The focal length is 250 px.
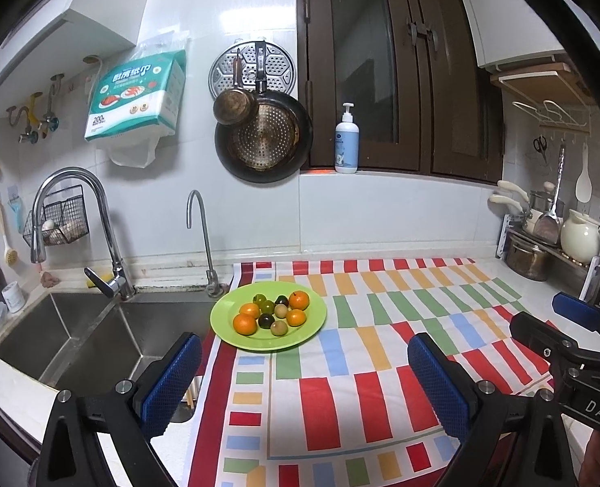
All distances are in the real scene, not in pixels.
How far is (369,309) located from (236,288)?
31.2 centimetres

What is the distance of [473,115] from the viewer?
618 mm

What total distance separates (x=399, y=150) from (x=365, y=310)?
47.7 centimetres

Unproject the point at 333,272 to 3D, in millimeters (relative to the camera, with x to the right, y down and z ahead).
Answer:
(87, 75, 644)

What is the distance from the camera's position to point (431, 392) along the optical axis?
0.249 ft

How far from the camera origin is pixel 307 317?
446 millimetres

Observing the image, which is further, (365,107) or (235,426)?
(365,107)

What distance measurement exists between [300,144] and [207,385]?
509 mm

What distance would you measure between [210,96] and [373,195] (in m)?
0.490

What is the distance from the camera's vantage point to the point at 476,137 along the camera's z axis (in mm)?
646

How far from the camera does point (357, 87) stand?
59.9cm

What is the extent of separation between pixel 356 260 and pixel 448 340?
13.64 inches

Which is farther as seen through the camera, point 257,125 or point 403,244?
point 403,244

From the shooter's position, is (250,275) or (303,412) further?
(250,275)

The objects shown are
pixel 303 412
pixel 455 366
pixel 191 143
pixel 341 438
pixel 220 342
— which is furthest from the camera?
pixel 191 143

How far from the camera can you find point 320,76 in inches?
22.48

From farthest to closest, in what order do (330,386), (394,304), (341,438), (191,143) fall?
(191,143)
(394,304)
(330,386)
(341,438)

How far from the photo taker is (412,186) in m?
0.627

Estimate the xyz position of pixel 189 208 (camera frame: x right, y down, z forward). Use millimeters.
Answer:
(-194, -63, 407)

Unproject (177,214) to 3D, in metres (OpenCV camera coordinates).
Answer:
(-0.324, -0.082, 0.604)

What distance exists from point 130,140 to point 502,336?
0.906 meters

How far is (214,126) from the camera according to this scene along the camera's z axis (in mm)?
536

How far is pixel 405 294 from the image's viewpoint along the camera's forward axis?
52.8 cm
